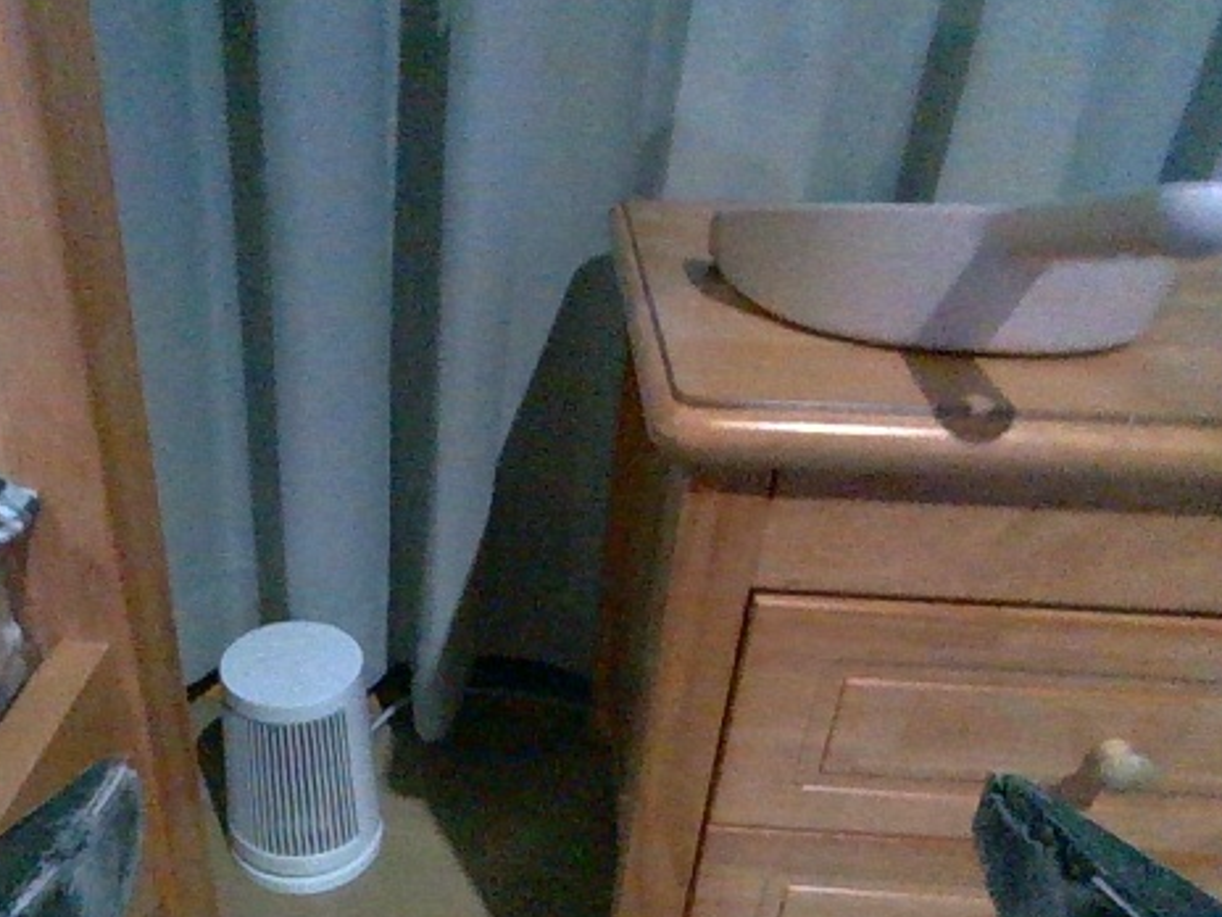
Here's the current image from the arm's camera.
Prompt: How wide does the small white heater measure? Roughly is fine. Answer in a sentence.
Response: To fit around the small white heater, the fingers should spread 110 mm.

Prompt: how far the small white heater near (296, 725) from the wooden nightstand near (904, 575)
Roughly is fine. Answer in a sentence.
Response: Taking depth into account, the small white heater near (296, 725) and the wooden nightstand near (904, 575) are 451 mm apart.

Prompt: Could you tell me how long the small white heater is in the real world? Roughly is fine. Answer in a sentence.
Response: In real life, the small white heater is about 217 mm long.

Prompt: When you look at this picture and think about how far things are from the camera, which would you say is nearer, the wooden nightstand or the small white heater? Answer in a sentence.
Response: Comparing the wooden nightstand with the small white heater, the nearer to the camera is the wooden nightstand.

